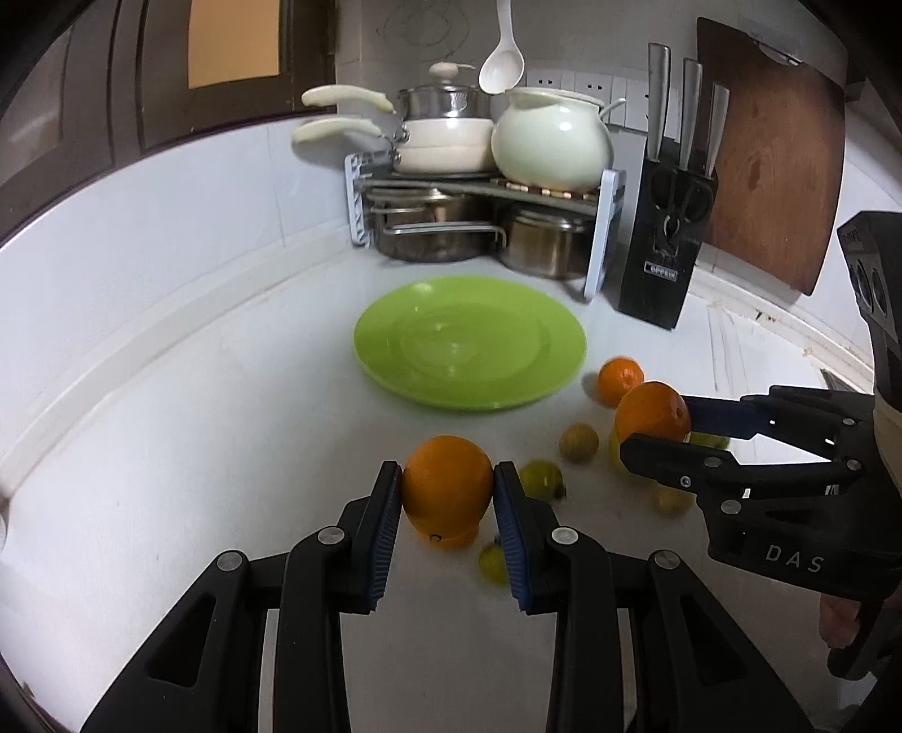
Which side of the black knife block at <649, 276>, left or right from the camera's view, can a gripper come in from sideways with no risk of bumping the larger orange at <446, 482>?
right

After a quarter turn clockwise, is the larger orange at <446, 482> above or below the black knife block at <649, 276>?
above

